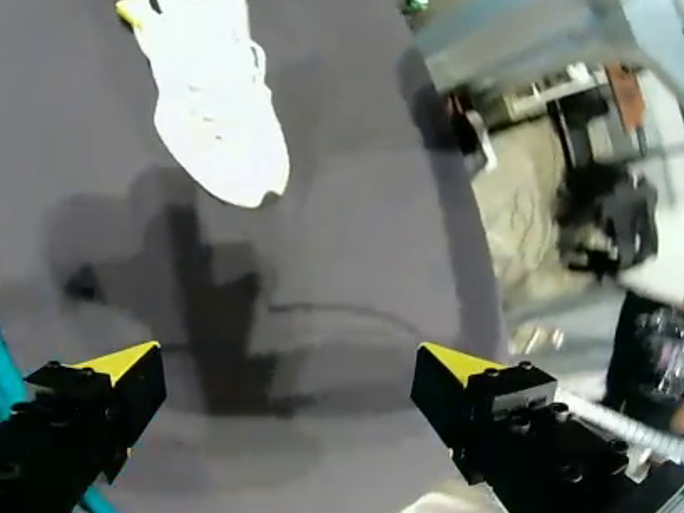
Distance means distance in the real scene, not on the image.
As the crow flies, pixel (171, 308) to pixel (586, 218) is 213.9cm.
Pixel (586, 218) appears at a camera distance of 171.0cm.
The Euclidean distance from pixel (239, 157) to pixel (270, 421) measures 30.2cm.
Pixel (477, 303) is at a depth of 52.3cm.
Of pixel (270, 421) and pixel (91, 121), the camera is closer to pixel (91, 121).
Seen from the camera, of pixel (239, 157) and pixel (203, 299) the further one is pixel (203, 299).
